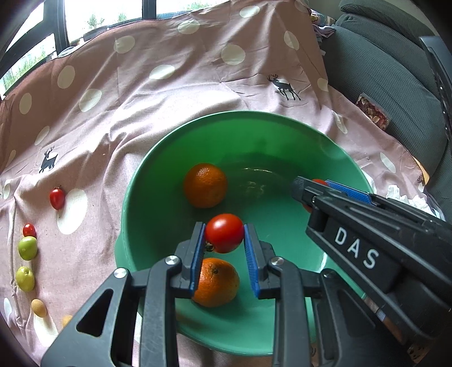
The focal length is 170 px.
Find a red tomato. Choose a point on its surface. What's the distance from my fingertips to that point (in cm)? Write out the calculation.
Where the fingertips would meet: pixel (226, 230), depth ≈ 13.1 cm
Red tomato: pixel (225, 231), depth ≈ 10.6 cm
Ahead = object depth − fingertip depth = 10.6 − 13.1 = -2.5 cm
Right of the fingertips ≈ -0.1 cm
Down from the fingertips ≈ -0.6 cm
Total distance = √(ahead² + right² + down²) = √((-2.5)² + (-0.1)² + (-0.6)²) = 2.6 cm
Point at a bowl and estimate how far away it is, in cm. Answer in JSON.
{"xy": [261, 150], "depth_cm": 20.1}
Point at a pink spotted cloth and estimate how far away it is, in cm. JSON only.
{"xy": [96, 107], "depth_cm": 28.4}
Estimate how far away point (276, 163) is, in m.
0.203
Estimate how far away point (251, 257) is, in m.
0.084
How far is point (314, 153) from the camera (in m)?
0.170
